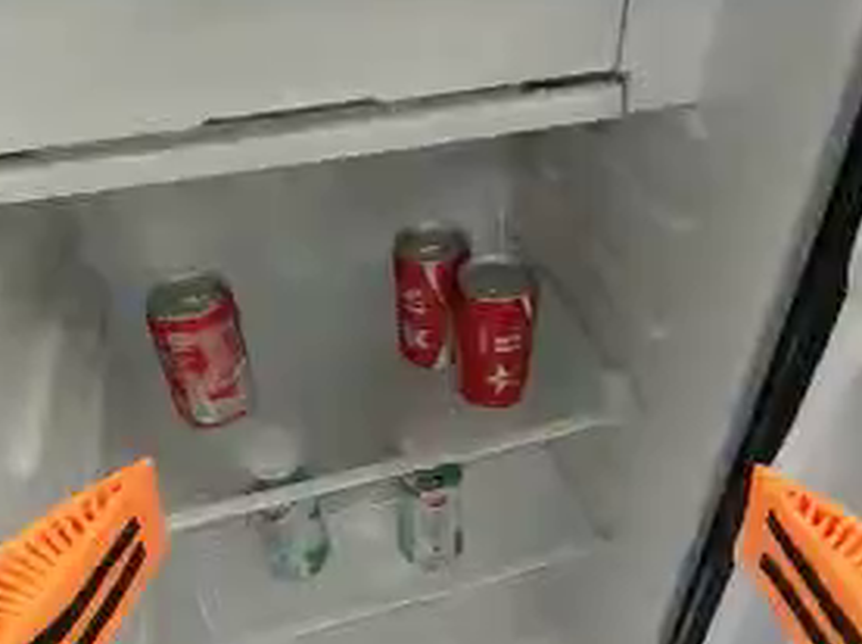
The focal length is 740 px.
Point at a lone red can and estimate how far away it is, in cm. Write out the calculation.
Pixel: (200, 350)
Opposite edges: (179, 277), (227, 421)
Span in the image = √((227 - 179)² + (421 - 277)²) = 152 px
Physical span ≈ 10.9 cm
Distance = focal length × physical span / span in the image = 740 × 10.9 / 152 = 53.1 cm
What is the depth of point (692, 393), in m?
0.479
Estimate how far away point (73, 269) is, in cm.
58.2
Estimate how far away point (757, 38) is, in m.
0.350
